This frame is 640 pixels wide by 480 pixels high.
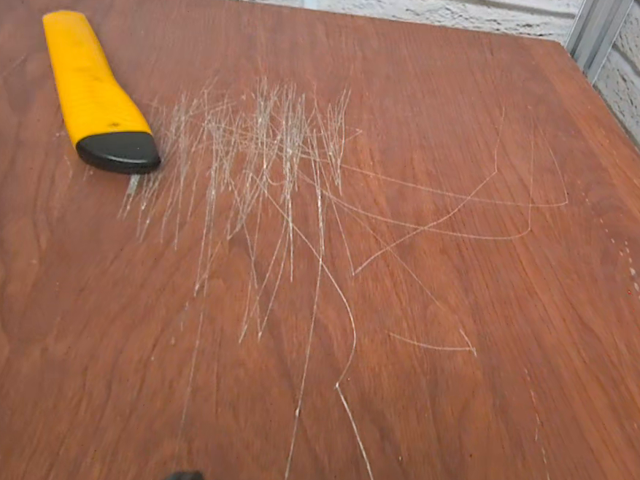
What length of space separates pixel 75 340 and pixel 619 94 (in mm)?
422

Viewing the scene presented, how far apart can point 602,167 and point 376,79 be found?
17.8 centimetres

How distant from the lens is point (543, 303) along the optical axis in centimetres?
24.2

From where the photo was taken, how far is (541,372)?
217 millimetres

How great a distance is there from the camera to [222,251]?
0.821 feet

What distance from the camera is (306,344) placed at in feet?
0.726

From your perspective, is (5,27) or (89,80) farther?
(5,27)

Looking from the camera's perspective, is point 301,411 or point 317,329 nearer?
point 301,411

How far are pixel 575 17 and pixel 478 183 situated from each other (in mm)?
258

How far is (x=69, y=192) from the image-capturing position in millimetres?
265

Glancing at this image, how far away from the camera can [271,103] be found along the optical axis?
1.074ft

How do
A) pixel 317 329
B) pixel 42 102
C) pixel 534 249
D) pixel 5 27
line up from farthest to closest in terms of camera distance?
pixel 5 27 → pixel 42 102 → pixel 534 249 → pixel 317 329

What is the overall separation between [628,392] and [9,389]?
0.830 ft

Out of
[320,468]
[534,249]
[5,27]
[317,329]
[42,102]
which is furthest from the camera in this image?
[5,27]

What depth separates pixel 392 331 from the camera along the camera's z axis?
0.744 feet

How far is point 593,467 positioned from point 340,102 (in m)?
0.251

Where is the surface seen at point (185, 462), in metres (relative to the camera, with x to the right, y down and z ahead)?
(-0.043, 0.072, 0.192)

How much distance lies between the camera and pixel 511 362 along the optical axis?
0.720ft

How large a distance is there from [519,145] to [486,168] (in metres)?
0.043

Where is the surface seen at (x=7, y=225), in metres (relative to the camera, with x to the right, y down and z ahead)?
(-0.126, -0.006, 0.251)

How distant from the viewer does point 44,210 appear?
25.8cm

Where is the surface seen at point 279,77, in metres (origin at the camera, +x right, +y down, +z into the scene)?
(-0.023, -0.102, 0.346)

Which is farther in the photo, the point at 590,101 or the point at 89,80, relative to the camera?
the point at 590,101
